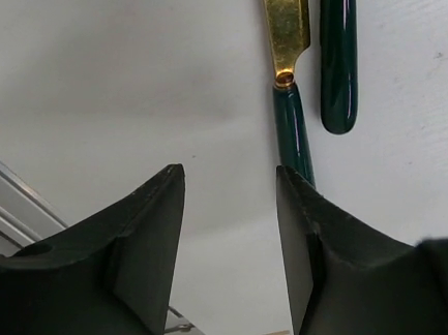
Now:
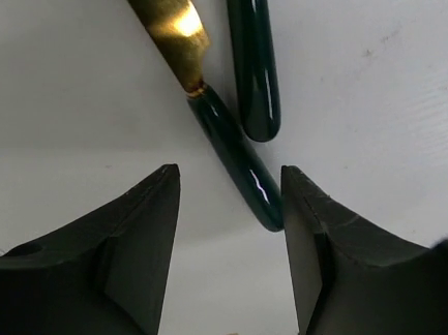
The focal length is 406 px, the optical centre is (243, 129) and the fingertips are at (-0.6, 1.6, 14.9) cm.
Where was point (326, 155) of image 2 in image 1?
[394, 150]
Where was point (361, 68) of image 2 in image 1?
[432, 69]
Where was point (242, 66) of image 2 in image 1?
[329, 64]
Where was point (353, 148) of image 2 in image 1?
[419, 144]
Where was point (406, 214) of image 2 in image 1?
out of view
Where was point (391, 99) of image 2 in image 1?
out of view
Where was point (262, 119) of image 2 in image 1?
[339, 113]
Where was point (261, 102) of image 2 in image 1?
[340, 98]
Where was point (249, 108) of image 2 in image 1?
[329, 102]
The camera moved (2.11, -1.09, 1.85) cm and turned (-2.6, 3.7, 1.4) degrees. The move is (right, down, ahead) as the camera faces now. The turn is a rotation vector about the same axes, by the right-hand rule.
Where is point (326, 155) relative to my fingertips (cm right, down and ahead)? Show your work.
Match in image 1: (394, 150)
Lens distortion: small
Without the rotation = (394, 150) rotated by (2.6, -3.7, -1.4) degrees = (365, 128)
Disparity in x = 365 − 326 = 39 px
Pixels from centre = 365 − 243 = 122 px
Depth = (focal length × move right − pixels from centre × move ahead) ÷ disparity = (406 × 2.11 − 122 × 1.85) ÷ 39 = (856.66 − 225.7) ÷ 39 = 630.96 ÷ 39 = 16.2 cm
Right of the camera = (x − centre x) × depth ÷ focal length = (326 − 243) × 16.2 ÷ 406 = 3.3 cm
Down from the camera = (y − centre y) × depth ÷ focal length = (155 − 129) × 16.2 ÷ 406 = 1.0 cm
From the fingertips = (right, down, depth) − fingertips = (3.3, 1.0, 16.2) − (-0.6, 1.6, 14.9) = (3.9, -0.6, 1.3) cm
Between the fingers? maybe
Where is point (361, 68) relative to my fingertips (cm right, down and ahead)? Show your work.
Match in image 1: (432, 69)
Lens distortion: small
Without the rotation = (432, 69) rotated by (2.6, -3.7, -1.4) degrees = (401, 48)
Disparity in x = 401 − 361 = 40 px
Pixels from centre = 401 − 243 = 158 px
Depth = (focal length × move right − pixels from centre × move ahead) ÷ disparity = (406 × 2.11 − 158 × 1.85) ÷ 40 = (856.66 − 292.3) ÷ 40 = 564.36 ÷ 40 = 14.1 cm
Right of the camera = (x − centre x) × depth ÷ focal length = (361 − 243) × 14.1 ÷ 406 = 4.1 cm
Down from the camera = (y − centre y) × depth ÷ focal length = (68 − 129) × 14.1 ÷ 406 = -2.1 cm
From the fingertips = (right, down, depth) − fingertips = (4.1, -2.1, 14.1) − (-0.6, 1.6, 14.9) = (4.7, -3.7, -0.8) cm
Between the fingers? no
